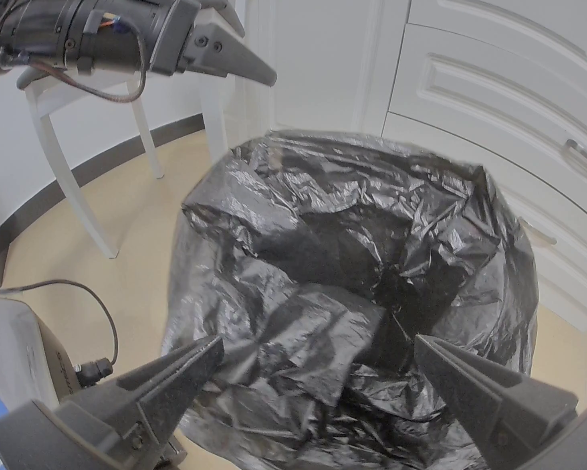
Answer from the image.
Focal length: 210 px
1. does point (190, 130) exceed 0.47 metres in distance from the camera
(Y/N)
Y
2. What's the depth to point (421, 173)?
Approximately 0.158 metres
3. need distance point (325, 75) to point (428, 112)
Approximately 0.245 metres
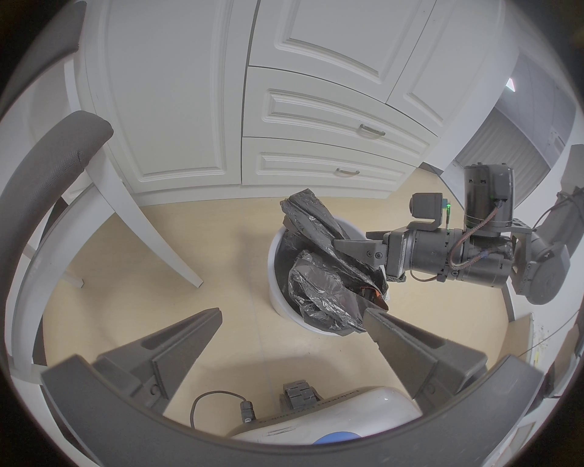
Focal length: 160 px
4. does point (269, 166) exceed 0.63 metres in distance from the camera
(Y/N)
N
5. What's the depth to point (197, 302)?
Approximately 0.380 metres
6. need distance point (217, 162) to point (404, 169)
Approximately 0.792 metres
